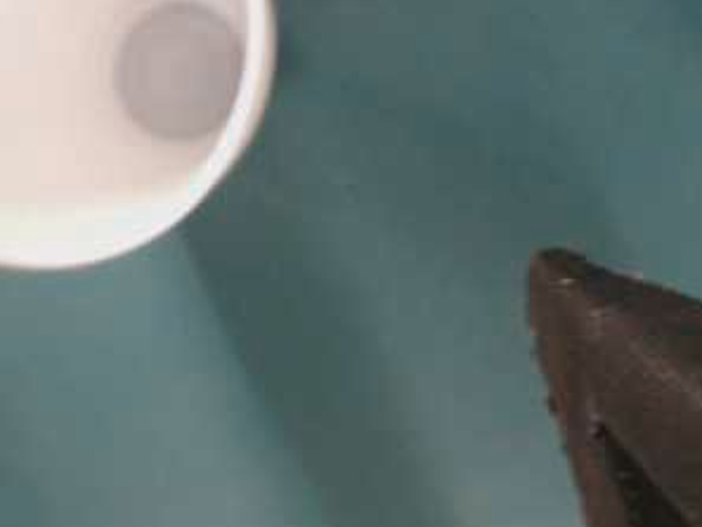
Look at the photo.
Question: what depth is pixel 17,395 at
In inches, please. Reply in plain English.
Answer: Maybe 12.9 in.

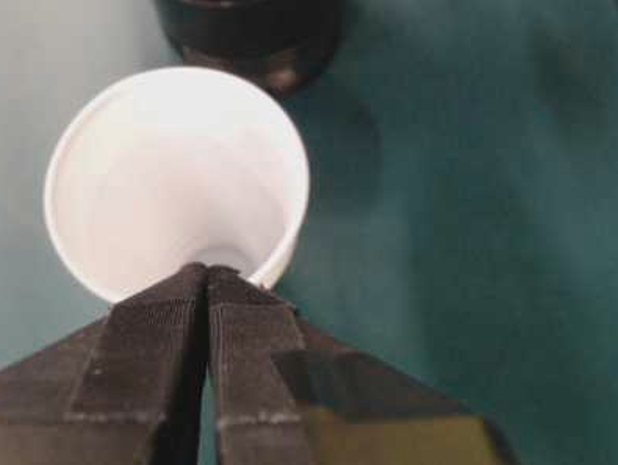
Question: what depth is pixel 11,379 at
In inches, please. Reply in plain English.
Answer: Maybe 3.1 in.

